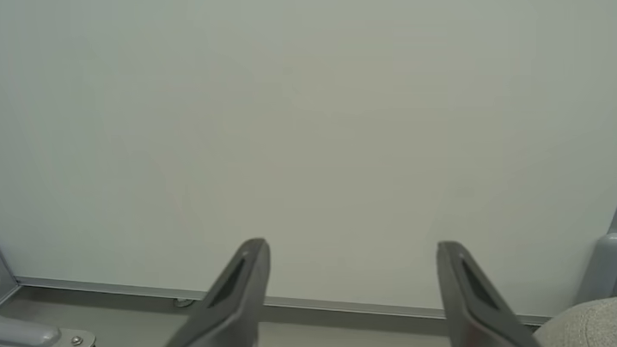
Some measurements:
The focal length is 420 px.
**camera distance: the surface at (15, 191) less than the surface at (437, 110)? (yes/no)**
no

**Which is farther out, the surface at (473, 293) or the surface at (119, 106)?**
the surface at (119, 106)

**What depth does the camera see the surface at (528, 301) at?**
58.4 cm

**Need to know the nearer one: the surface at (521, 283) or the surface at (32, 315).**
the surface at (521, 283)

